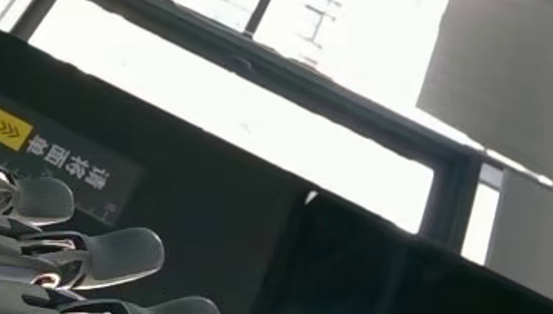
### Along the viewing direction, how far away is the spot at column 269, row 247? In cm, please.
44.0 cm

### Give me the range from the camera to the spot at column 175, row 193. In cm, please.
43.6 cm

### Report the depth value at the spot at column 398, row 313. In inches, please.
17.6 in

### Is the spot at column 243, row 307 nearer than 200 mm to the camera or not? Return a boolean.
false

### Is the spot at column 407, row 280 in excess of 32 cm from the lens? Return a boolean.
true

